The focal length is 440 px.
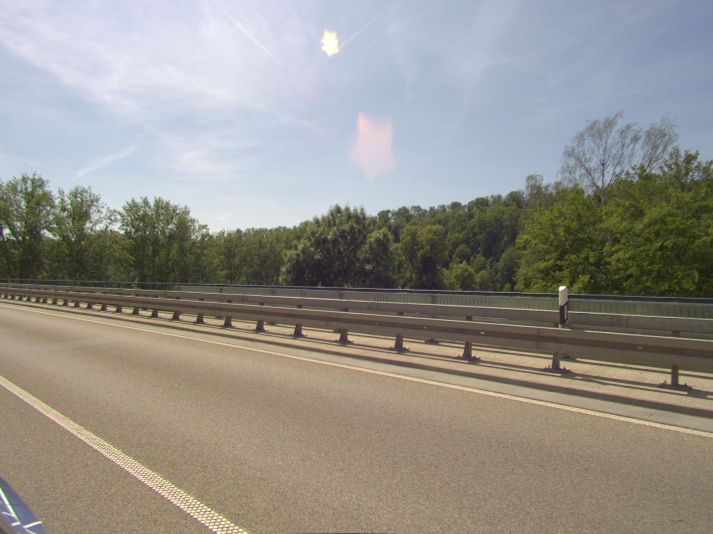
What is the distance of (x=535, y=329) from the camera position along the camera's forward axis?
20.1 ft

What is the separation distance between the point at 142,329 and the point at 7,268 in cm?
7456

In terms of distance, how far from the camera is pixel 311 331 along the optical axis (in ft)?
34.1

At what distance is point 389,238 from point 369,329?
88.1 feet

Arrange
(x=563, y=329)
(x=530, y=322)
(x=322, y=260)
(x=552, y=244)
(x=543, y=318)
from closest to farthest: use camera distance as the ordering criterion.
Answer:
(x=563, y=329)
(x=543, y=318)
(x=530, y=322)
(x=552, y=244)
(x=322, y=260)

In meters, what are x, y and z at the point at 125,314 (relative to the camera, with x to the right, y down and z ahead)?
(-7.93, 1.58, 15.13)

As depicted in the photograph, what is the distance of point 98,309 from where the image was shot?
17.2 metres

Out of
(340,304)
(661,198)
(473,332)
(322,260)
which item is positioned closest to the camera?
(473,332)

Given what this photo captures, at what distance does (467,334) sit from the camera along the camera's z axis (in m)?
6.77

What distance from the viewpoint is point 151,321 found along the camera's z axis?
12.9 metres

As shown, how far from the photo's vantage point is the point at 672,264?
1918 centimetres

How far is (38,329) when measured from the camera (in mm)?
11864

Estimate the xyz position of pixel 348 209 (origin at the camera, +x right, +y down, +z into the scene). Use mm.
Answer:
(-680, -4584, 36563)

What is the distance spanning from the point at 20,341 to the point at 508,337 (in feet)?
33.5

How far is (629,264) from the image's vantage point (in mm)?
20531

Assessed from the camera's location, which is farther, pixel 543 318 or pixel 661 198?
pixel 661 198

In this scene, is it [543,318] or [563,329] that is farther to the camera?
[543,318]

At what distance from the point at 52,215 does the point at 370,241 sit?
2326 inches

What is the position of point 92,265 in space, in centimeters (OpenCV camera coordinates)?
(-4664, -29, 7792)

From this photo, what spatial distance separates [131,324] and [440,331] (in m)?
9.64

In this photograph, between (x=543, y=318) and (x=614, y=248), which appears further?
(x=614, y=248)

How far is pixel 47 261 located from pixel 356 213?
58.5m

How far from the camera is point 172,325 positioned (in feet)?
38.5
